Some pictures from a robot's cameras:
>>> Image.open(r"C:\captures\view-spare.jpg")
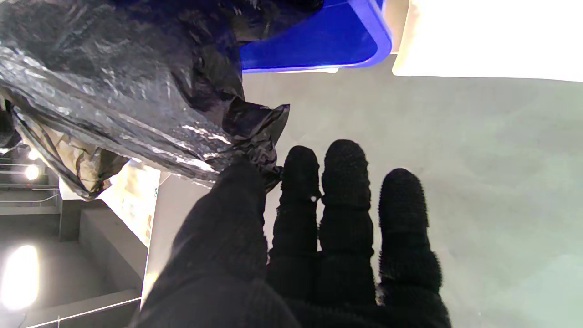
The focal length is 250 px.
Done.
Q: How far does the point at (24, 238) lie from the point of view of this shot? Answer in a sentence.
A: I'd estimate 392 centimetres.
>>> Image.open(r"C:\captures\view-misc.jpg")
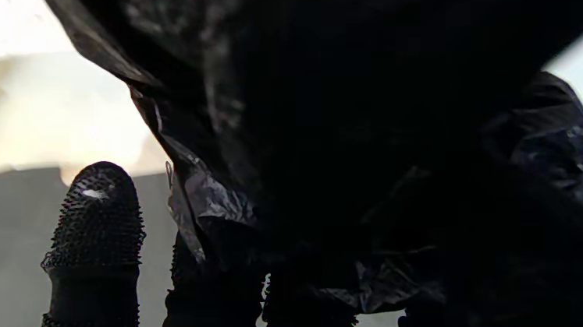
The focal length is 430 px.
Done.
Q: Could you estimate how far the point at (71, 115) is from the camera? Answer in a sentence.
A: It's roughly 43 centimetres from the lens.
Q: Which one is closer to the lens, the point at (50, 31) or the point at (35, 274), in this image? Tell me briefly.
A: Going with the point at (50, 31).
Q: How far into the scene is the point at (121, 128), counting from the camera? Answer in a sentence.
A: That's 44 centimetres.
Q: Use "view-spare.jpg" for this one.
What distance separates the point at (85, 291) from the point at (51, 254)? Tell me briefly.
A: ~108 centimetres
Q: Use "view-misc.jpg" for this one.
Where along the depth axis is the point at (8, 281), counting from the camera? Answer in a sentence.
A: It's roughly 40 centimetres from the lens.
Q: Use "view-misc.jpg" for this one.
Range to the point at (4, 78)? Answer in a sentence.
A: Its depth is about 41 centimetres.
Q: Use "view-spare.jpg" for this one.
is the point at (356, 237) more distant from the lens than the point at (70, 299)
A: no
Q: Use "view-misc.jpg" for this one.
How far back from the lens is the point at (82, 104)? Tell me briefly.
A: Maybe 44 centimetres.
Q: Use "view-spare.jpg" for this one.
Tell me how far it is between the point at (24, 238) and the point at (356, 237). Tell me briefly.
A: Close to 578 centimetres.
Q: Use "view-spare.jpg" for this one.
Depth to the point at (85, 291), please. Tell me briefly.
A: Maybe 335 centimetres.
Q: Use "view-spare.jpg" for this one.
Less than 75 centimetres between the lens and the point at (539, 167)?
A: yes
